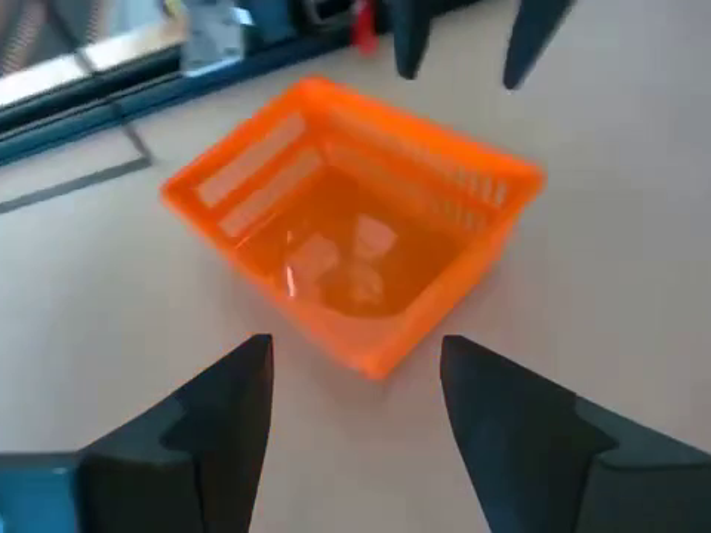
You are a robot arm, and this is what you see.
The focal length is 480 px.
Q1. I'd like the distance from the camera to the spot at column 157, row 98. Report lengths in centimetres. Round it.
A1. 38

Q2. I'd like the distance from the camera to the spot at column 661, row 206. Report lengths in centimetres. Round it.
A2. 25

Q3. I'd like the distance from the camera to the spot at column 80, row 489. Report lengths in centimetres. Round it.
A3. 3

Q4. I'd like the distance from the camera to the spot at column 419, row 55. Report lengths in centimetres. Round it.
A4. 19

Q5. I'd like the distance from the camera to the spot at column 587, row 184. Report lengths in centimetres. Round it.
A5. 26

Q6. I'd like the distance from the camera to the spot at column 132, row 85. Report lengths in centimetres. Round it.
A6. 41

